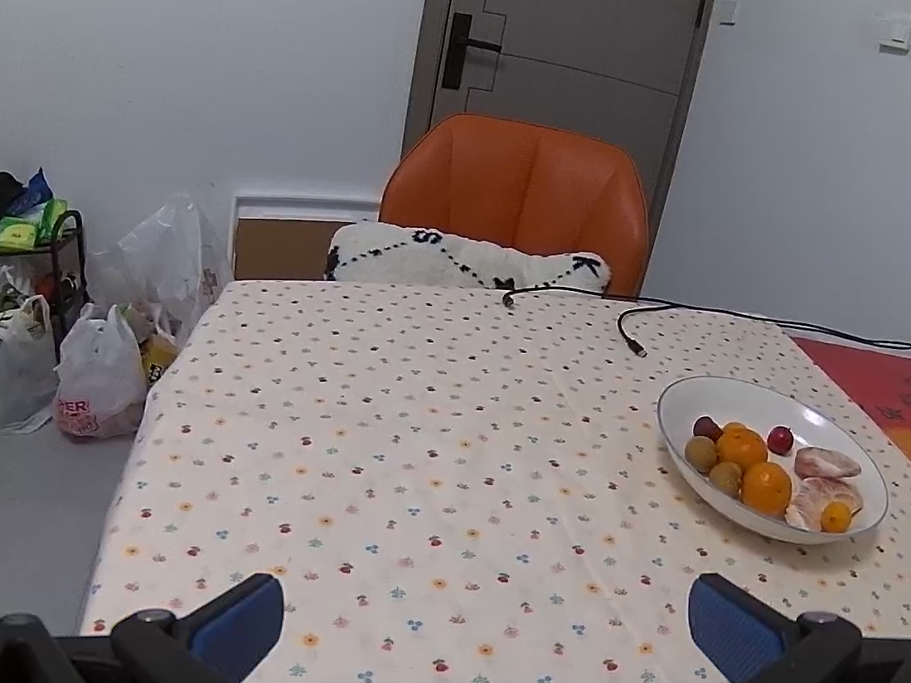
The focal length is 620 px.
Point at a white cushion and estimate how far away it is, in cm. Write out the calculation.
Location: (462, 264)
Opposite edges: (330, 250), (607, 265)
Size in the image = √((607 − 330)² + (265 − 250)²) = 277 px
Actual size ≈ 48.0 cm
Depth = focal length × actual size ÷ size in the image = 620 × 48.0 ÷ 277 = 107.4 cm
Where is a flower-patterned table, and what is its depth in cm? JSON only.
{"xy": [411, 459], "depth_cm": 43.3}
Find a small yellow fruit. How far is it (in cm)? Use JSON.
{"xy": [835, 516], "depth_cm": 39.8}
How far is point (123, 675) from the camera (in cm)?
8.2
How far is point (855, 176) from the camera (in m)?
1.15
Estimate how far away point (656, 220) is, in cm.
199.5
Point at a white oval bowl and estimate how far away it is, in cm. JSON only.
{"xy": [726, 385], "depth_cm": 53.8}
